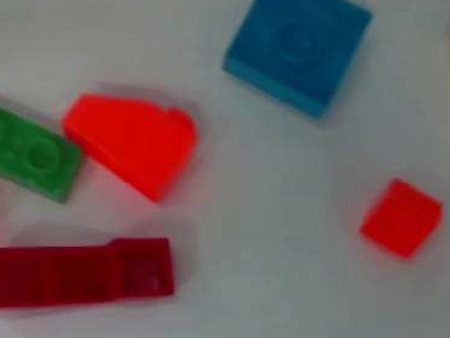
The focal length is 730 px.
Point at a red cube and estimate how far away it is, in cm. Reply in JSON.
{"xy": [405, 215], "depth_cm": 20.1}
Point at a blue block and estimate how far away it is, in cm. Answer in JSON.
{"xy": [294, 45], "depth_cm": 20.7}
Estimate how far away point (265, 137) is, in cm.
21.3
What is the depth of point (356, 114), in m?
0.216
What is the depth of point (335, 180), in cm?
21.2
